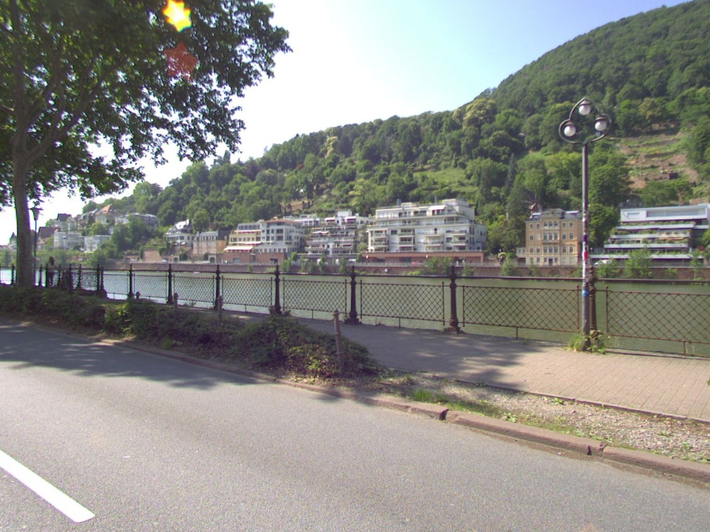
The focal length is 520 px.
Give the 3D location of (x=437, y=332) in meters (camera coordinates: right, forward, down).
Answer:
(1.65, 10.63, 1.29)

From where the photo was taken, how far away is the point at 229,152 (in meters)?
21.9

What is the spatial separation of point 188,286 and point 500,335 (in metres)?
9.62

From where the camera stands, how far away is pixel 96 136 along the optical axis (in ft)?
90.4

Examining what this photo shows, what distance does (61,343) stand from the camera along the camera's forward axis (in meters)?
9.85

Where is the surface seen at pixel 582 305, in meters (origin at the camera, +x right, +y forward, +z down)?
(3.77, 9.00, 0.64)

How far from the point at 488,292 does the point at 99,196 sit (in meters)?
28.5

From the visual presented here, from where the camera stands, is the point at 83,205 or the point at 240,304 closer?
the point at 240,304

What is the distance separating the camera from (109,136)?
83.1ft

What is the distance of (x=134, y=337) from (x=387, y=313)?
5.20m

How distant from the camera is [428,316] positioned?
1071 cm

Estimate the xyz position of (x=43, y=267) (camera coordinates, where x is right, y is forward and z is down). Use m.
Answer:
(-17.22, 27.63, 0.06)

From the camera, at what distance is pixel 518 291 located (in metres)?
9.56

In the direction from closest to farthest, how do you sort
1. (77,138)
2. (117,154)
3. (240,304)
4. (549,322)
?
(549,322) < (240,304) < (117,154) < (77,138)

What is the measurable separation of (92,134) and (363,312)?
22.3 m

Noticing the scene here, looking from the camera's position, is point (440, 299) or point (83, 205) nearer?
point (440, 299)

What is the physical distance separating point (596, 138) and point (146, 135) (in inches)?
793

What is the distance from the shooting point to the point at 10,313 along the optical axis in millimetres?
13985

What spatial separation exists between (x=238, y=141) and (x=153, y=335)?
46.5ft

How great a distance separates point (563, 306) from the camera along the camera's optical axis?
361 inches

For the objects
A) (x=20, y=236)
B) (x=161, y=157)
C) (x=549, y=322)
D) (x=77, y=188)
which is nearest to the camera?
(x=549, y=322)

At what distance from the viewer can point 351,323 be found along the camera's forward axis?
11.8 meters

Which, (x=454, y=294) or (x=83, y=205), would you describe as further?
(x=83, y=205)
